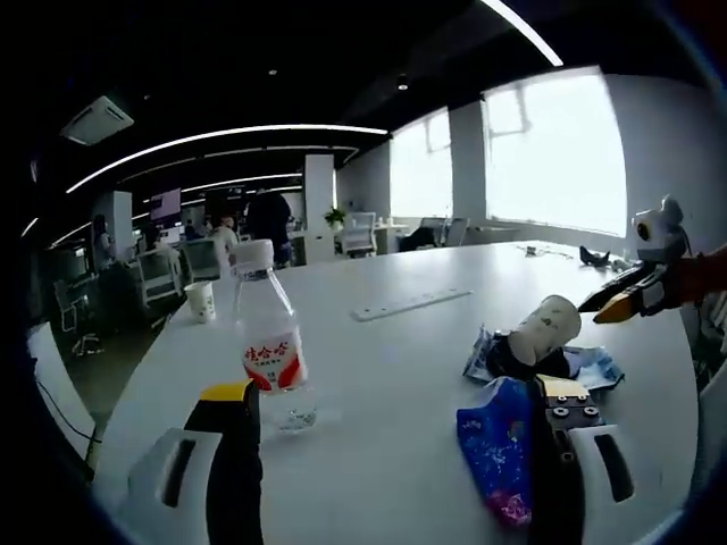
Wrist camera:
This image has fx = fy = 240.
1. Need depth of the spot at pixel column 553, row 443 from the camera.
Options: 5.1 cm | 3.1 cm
5.1 cm
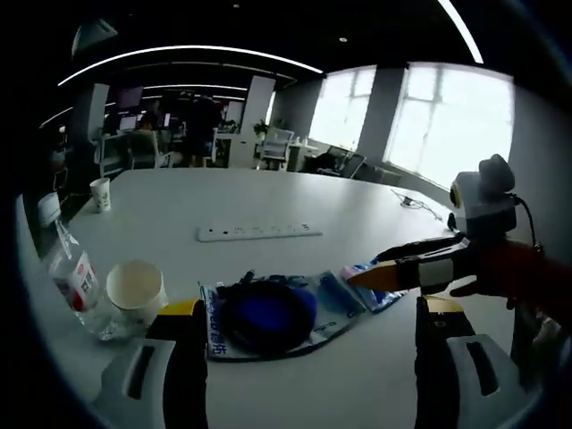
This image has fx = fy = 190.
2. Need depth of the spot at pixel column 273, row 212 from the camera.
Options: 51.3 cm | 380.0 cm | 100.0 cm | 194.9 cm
51.3 cm
